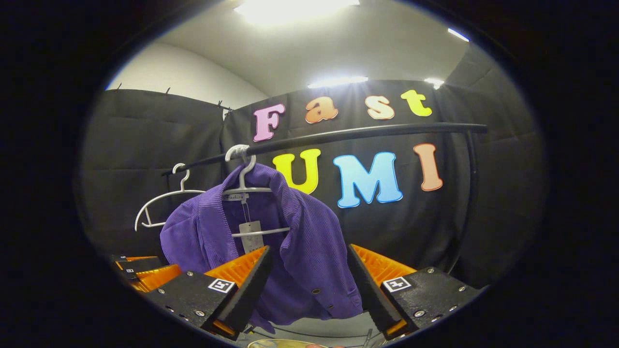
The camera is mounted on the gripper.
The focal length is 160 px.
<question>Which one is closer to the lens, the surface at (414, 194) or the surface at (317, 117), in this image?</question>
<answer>The surface at (414, 194)</answer>
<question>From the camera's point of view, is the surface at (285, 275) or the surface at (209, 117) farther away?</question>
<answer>The surface at (209, 117)</answer>
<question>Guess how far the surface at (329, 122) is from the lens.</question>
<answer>0.935 m</answer>
